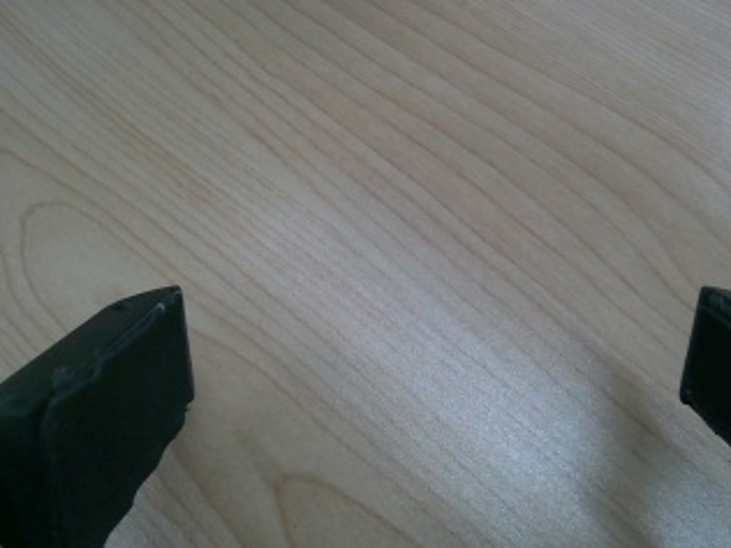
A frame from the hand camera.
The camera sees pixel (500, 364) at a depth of 4.4 inches.
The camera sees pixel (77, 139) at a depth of 5.9 inches.
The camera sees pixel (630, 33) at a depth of 6.2 inches.
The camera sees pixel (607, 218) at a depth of 5.0 inches.
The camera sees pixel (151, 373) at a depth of 3.0 inches.
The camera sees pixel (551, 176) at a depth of 5.3 inches.
